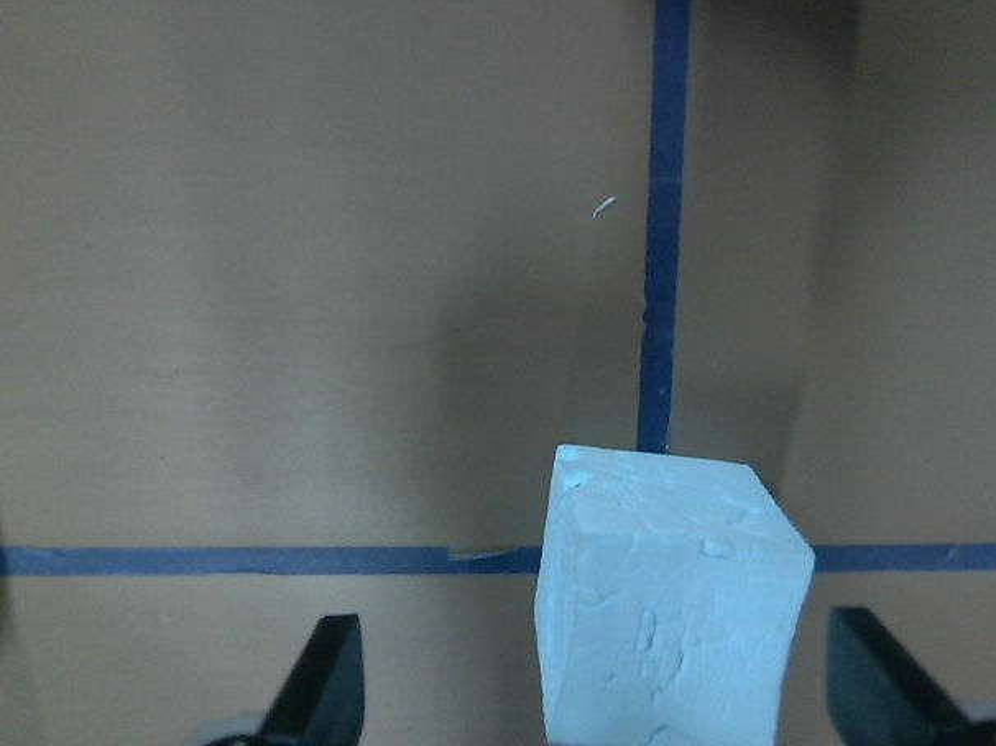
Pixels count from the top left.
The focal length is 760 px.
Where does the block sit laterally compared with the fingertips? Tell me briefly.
From here, 2.1 cm to the right.
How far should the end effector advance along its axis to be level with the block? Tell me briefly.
1.7 cm.
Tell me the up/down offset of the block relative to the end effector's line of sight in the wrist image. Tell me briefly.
Approximately 0.3 cm up.
